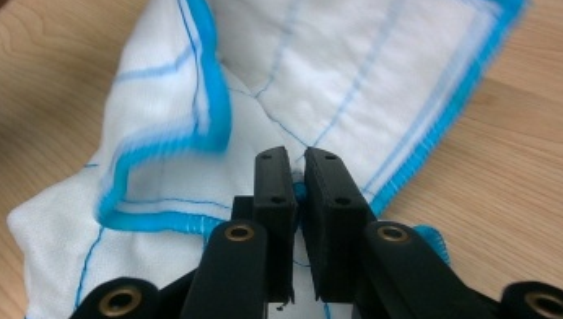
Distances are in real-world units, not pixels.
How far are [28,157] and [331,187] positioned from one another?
0.183 m

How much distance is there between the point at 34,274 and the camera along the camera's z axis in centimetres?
12.4

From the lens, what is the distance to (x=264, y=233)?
0.070m

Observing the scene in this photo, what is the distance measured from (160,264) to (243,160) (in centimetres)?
4.7

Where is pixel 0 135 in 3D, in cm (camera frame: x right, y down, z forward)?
(-16.5, -1.4, 19.7)

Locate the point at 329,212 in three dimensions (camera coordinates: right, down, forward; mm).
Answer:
(10, 11, 75)

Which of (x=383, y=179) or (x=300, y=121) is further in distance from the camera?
(x=300, y=121)

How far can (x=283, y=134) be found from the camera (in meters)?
0.160

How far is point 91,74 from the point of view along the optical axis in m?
0.225

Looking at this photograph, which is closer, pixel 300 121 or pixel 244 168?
pixel 244 168

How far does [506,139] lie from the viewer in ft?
0.562

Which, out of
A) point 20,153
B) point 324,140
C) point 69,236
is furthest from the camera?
point 20,153

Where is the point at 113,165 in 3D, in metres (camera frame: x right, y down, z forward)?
(-0.058, 0.002, 0.118)

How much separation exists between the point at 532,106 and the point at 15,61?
0.324 meters

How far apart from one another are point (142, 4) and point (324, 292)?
27.3 cm

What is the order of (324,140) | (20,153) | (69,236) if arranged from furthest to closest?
(20,153)
(324,140)
(69,236)

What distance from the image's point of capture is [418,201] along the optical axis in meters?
0.155

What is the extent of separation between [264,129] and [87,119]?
11.6 cm

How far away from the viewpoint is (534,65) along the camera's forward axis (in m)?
0.200

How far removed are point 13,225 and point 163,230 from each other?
84mm

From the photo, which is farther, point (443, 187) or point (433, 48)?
point (443, 187)

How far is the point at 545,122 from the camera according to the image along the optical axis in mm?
176

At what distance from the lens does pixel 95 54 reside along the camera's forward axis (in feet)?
0.780
